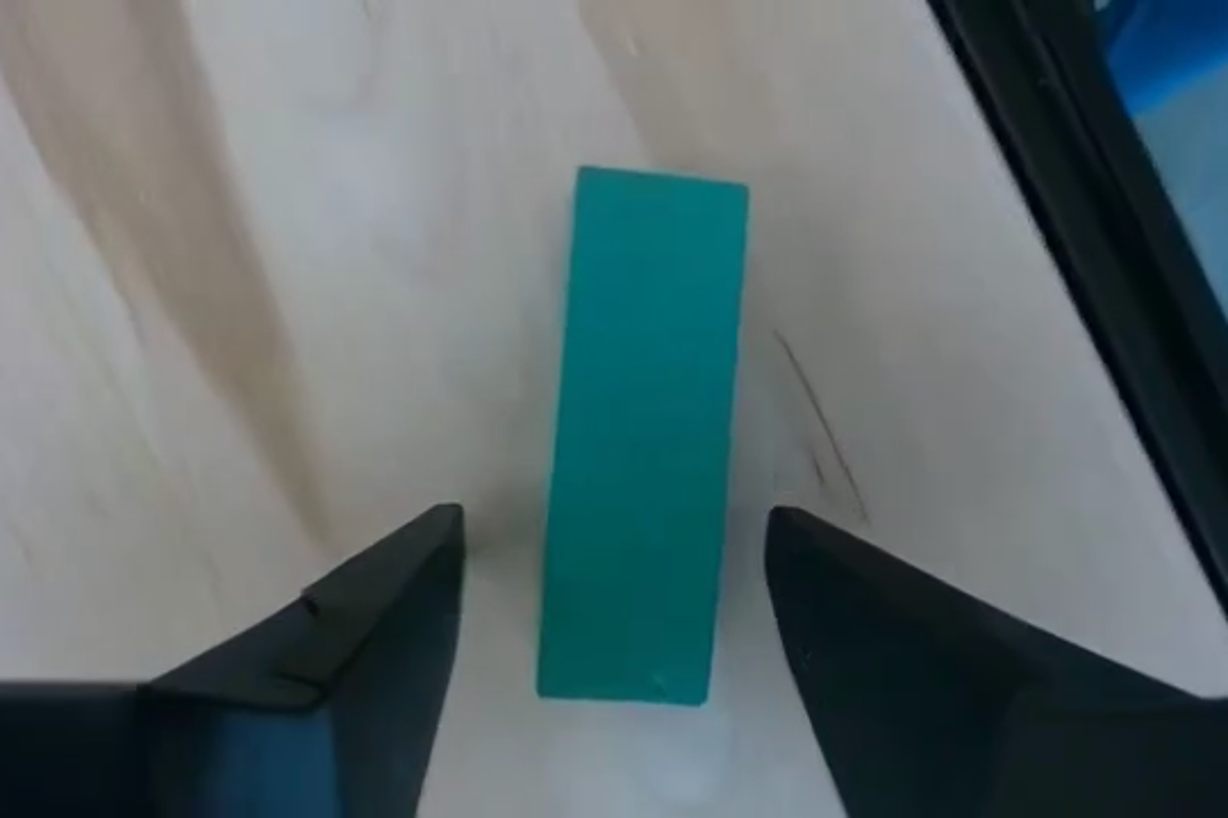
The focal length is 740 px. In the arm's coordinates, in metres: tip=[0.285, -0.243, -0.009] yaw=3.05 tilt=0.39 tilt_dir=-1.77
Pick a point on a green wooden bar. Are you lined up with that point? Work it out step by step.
Green wooden bar: at (649, 432)
Spot straight below the gripper: (627, 544)
Offset right in the picture ~ 0.002 m
Offset up in the picture ~ 0.016 m
Picture right, in the arm's axes = (cos(yaw), sin(yaw)) = (cos(3.05), sin(3.05)) = (-0.996, 0.091)
Picture up, in the arm's axes = (-sin(yaw), cos(yaw)) = (-0.091, -0.996)
Move = offset right * picture right + offset up * picture up = 0.002 * (-0.996, 0.091) + 0.016 * (-0.091, -0.996) = (-0.003, -0.016) m
Target = tip + move = (0.285, -0.243) + (-0.003, -0.016) = (0.282, -0.259) m
Length of the move = sqrt((-0.003)**2 + (-0.016)**2) = 0.016 m
Lined up (within 0.02 m)? 0.016 < 0.02, so yes
